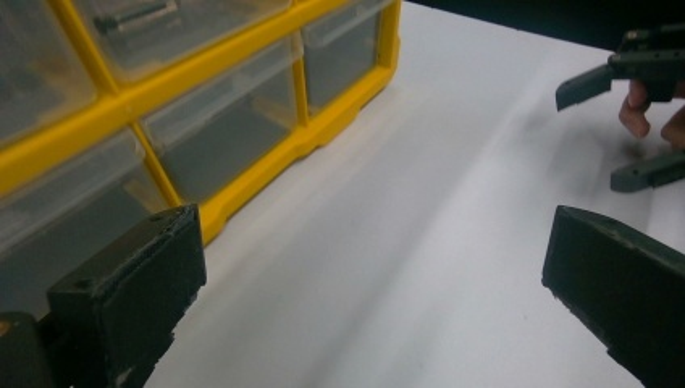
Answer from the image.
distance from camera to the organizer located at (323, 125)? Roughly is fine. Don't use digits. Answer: twelve inches
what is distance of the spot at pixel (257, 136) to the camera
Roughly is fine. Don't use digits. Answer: ten inches
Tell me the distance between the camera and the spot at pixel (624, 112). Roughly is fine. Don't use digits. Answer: eleven inches
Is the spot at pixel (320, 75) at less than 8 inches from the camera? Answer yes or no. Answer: no
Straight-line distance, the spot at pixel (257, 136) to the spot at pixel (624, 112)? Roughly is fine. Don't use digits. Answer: twelve inches
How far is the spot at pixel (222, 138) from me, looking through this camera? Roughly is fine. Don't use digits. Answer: nine inches
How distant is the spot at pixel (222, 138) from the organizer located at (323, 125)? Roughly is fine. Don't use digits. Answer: four inches
